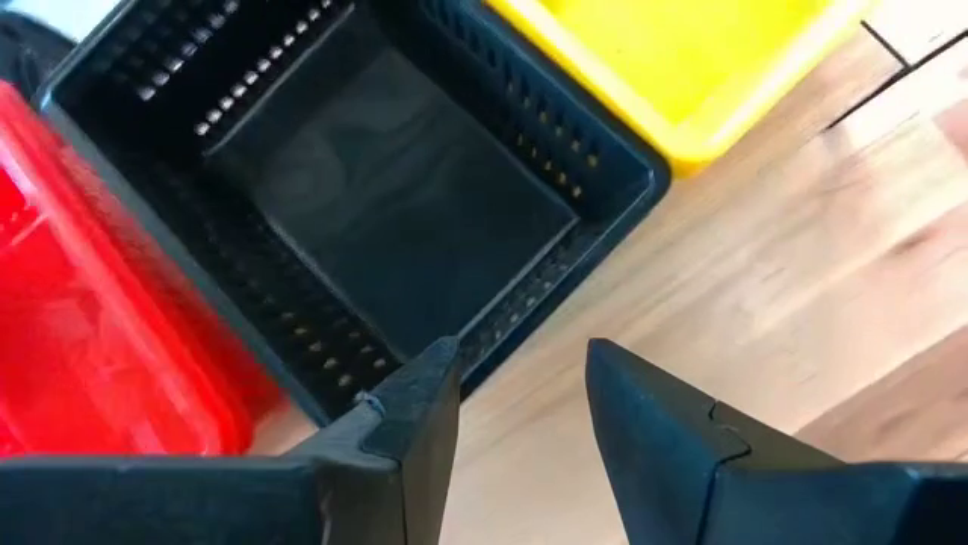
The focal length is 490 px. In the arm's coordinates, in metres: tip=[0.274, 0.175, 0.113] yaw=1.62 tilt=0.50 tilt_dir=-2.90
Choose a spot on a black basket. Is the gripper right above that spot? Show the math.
Black basket: at (380, 199)
Going straight down, the gripper lands at: (537, 355)
Offset right in the picture ≈ -0.073 m
Offset up in the picture ≈ 0.074 m
Picture right, in the arm's axes = (cos(yaw), sin(yaw)) = (cos(1.62), sin(1.62)) = (-0.049, 0.999)
Picture up, in the arm's axes = (-sin(yaw), cos(yaw)) = (-0.999, -0.049)
Move = offset right * picture right + offset up * picture up = -0.073 * (-0.049, 0.999) + 0.074 * (-0.999, -0.049) = (-0.070, -0.077) m
Goal = tip + move = (0.274, 0.175) + (-0.070, -0.077) = (0.204, 0.098) m
Length of the move = sqrt((-0.070)^2 + (-0.077)^2) = 0.104 m
Lined up (within 0.02 m)? 0.104 >= 0.02, so no
